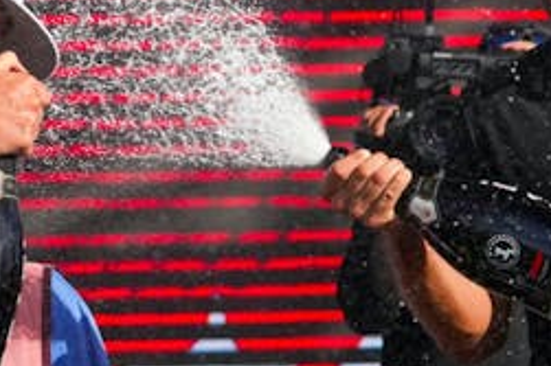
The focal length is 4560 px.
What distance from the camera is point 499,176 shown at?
8003 mm

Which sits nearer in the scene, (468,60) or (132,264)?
(468,60)

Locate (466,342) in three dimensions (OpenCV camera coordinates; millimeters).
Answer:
(336, 282, 8031)

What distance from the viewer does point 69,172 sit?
13789 millimetres

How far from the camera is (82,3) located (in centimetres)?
1378

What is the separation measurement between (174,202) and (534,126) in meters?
5.89

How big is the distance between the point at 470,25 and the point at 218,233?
3.28 feet

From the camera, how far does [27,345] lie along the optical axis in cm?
696

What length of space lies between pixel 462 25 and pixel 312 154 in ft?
3.29

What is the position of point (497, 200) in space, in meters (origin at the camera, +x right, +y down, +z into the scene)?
(0.37, 0.03, 7.70)

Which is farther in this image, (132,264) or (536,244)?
(132,264)

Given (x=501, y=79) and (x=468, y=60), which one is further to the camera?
(x=468, y=60)

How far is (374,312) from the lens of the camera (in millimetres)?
10499

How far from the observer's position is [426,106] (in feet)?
35.4

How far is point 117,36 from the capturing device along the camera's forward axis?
13797 millimetres

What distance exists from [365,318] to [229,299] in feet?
11.1

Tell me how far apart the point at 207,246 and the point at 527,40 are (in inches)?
110

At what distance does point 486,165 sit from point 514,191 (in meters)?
0.39

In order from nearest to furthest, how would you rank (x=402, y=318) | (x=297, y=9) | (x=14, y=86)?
(x=14, y=86), (x=402, y=318), (x=297, y=9)

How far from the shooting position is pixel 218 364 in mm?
13861

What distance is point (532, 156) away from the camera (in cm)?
796

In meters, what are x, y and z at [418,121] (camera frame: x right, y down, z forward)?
(0.32, -0.14, 10.33)

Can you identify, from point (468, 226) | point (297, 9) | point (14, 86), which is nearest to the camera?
point (14, 86)
